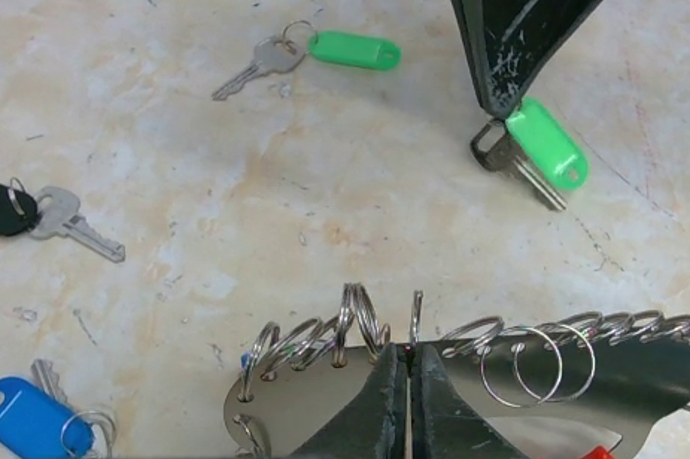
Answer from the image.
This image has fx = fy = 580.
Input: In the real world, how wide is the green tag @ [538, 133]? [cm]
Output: 1.9 centimetres.
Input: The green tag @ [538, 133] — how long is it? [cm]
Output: 4.5 centimetres.
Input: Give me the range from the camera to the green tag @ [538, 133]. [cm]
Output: 25.4 centimetres.
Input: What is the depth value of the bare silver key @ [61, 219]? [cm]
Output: 25.3 centimetres.
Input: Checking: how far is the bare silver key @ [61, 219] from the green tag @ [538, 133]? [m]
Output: 0.212 metres.
